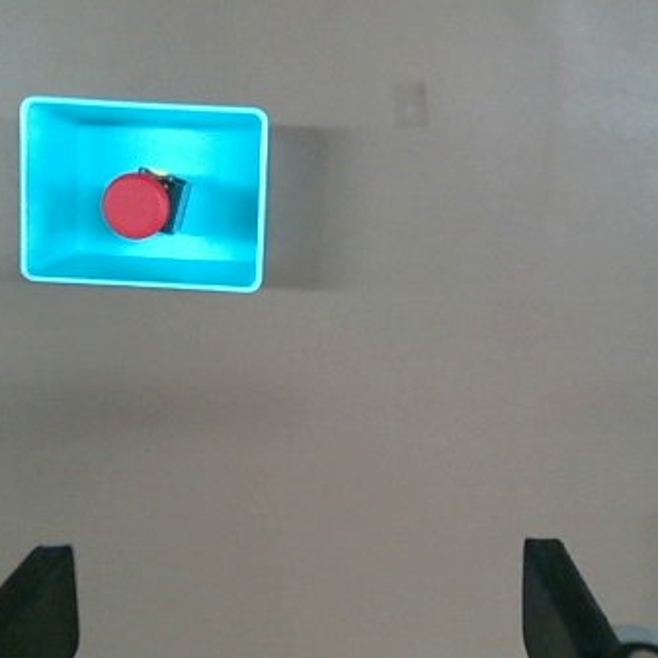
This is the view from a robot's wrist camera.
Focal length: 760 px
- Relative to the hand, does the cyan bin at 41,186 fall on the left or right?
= left
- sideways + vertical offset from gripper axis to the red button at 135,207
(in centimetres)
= left 11.4 / up 7.6
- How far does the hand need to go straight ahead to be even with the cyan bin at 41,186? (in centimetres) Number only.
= 30.5
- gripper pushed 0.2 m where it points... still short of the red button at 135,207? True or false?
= True.
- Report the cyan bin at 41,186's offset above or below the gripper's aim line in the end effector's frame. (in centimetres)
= up 8.9
